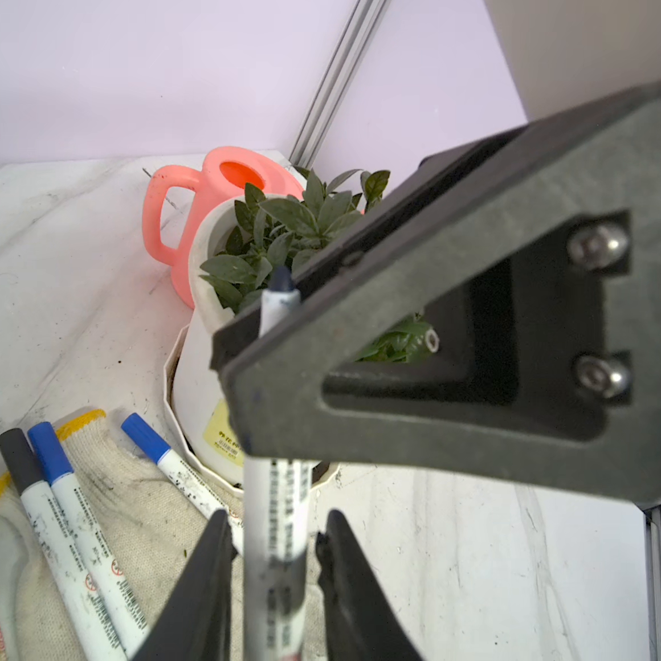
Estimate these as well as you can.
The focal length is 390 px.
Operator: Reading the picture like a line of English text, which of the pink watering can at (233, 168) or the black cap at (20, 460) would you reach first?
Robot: The black cap
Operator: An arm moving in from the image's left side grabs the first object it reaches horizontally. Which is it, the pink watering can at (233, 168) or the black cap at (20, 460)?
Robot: The black cap
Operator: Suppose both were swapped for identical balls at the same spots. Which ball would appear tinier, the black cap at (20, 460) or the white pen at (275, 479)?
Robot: The black cap
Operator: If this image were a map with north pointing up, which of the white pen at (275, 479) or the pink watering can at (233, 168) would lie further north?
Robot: The pink watering can
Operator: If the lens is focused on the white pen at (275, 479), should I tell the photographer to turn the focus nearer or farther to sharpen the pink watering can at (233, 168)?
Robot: Farther
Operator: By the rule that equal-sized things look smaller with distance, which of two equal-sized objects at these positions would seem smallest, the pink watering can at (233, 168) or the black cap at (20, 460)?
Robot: The pink watering can
